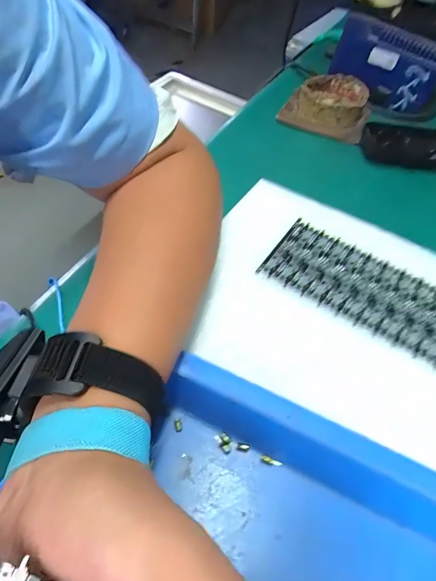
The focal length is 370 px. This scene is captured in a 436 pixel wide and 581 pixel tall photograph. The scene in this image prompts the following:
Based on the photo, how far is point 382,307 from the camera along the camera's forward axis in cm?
30.0

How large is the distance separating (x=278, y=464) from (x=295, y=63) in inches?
24.32

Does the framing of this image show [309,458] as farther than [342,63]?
No

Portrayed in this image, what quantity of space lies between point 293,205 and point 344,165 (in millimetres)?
204

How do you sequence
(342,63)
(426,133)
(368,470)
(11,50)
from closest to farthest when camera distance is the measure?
(11,50) → (368,470) → (426,133) → (342,63)

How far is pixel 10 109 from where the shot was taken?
0.629 ft

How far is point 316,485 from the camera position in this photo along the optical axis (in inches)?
9.02

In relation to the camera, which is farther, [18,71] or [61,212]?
[61,212]

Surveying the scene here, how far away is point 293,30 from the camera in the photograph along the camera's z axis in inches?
54.50

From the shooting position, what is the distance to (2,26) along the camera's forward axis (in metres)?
0.171

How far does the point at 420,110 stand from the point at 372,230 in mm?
293

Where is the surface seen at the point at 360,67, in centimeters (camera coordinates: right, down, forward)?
(20.4, -31.8, 52.0)

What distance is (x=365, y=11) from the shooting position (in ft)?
1.626

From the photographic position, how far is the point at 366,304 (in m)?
0.302

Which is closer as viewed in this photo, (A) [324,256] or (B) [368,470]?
(B) [368,470]

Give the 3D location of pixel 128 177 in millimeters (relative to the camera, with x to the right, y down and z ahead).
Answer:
(-65, -82, 266)

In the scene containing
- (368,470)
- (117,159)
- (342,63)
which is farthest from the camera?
(342,63)

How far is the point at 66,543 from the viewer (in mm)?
122

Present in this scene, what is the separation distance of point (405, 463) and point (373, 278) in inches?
6.16

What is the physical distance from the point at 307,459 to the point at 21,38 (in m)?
0.277

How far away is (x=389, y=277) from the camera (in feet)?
1.046

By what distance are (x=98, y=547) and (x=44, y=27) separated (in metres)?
0.235

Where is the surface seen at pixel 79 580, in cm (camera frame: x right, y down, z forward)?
(-4.5, 9.3, 11.8)
